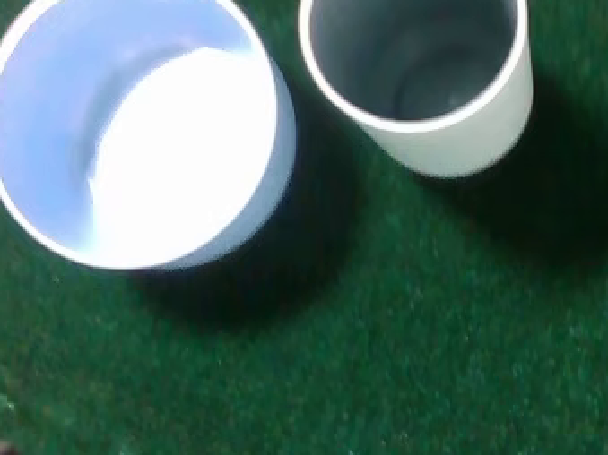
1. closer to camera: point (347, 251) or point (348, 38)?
Between point (347, 251) and point (348, 38), the one that comes first in depth is point (348, 38).
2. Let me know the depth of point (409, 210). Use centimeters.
The photo places point (409, 210) at a depth of 44.9 centimeters.
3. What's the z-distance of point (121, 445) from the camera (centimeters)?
Measured from the camera, point (121, 445) is 46.6 centimeters away.
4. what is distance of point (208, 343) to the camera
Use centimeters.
In this image, the depth of point (208, 343) is roughly 46.2 centimeters.
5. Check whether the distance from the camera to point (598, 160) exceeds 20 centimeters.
Yes
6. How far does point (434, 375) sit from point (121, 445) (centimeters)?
As the crow flies, point (121, 445) to point (434, 375) is 13.5 centimeters.
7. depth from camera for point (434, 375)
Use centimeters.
Point (434, 375) sits 43.7 centimeters from the camera.
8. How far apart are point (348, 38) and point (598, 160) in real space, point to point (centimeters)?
In the real scene, point (348, 38) and point (598, 160) are separated by 11.7 centimeters, point to point.
